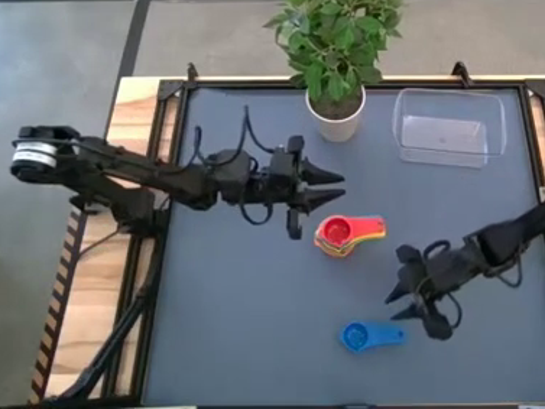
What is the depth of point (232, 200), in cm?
80.2
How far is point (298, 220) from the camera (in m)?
0.751
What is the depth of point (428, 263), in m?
0.830
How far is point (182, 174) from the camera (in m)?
0.781
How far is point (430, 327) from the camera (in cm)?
78.2
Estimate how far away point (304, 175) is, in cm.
83.2
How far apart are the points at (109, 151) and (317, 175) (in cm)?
33.7
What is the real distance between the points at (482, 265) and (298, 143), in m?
0.380
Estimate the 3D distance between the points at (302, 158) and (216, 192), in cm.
18.4
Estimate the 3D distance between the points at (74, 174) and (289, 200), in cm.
33.5
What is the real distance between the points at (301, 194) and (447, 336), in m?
0.348
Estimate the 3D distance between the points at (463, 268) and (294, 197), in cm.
29.9
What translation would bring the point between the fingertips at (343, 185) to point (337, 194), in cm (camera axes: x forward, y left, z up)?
-1.0, 1.0, -1.4
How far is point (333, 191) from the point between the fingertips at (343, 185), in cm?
2.5
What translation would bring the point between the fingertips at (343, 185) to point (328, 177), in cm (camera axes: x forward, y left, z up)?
-0.1, 2.6, 1.5
